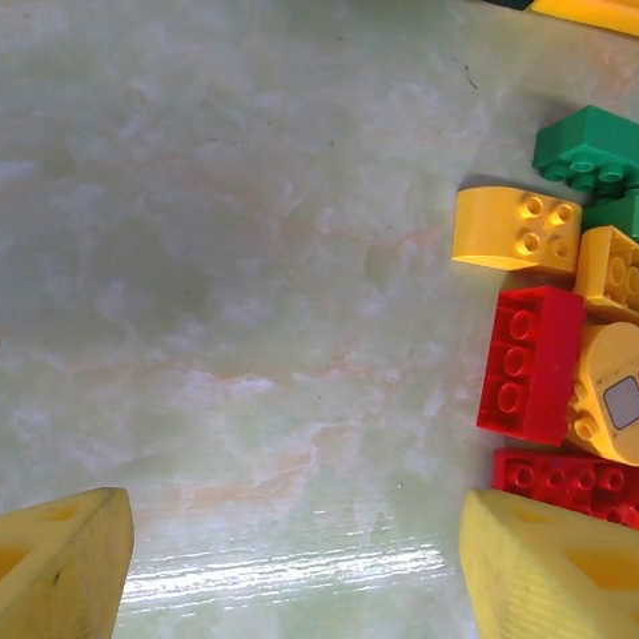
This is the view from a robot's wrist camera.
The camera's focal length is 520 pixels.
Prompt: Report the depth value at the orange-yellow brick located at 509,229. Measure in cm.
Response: 22.5 cm

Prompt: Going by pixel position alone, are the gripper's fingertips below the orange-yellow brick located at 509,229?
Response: Yes

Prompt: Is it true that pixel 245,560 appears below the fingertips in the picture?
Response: Yes

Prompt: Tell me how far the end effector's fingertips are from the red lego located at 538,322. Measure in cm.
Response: 16.0 cm

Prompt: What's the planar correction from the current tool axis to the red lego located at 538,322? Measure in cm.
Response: Right 10.0 cm, then down 3.4 cm

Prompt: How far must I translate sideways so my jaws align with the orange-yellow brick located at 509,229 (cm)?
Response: Right 9.1 cm

